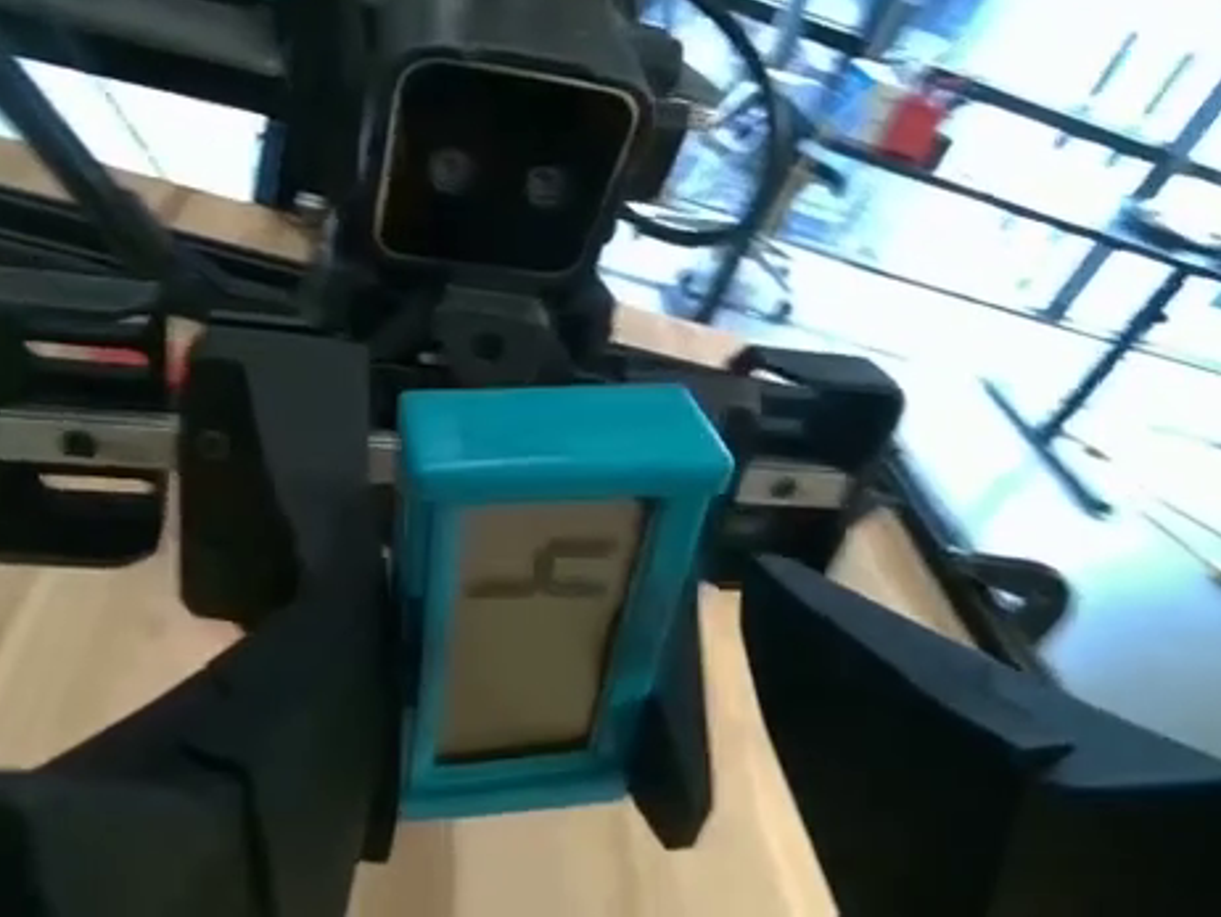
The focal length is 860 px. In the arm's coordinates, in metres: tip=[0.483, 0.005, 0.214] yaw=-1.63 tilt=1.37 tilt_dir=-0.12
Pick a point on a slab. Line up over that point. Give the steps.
Slab: at (551, 601)
Going straight down, the gripper lands: below the picture
Offset right in the picture ~ -0.006 m
Offset up in the picture ~ -0.007 m (measured in the arm's xy plane; from this camera angle, the point appears above the landing spot)
Picture right, in the arm's axes = (cos(yaw), sin(yaw)) = (cos(-1.63), sin(-1.63)) = (-0.059, -0.998)
Picture up, in the arm's axes = (-sin(yaw), cos(yaw)) = (0.998, -0.059)
Move = offset right * picture right + offset up * picture up = -0.006 * (-0.059, -0.998) + (-0.007) * (0.998, -0.059) = (-0.007, 0.006) m
Target = tip + move = (0.483, 0.005) + (-0.007, 0.006) = (0.476, 0.011) m
Length of the move = sqrt((-0.007)**2 + 0.006**2) = 0.009 m
Lined up to begin with (within 0.02 m)? 0.009 < 0.02, so yes
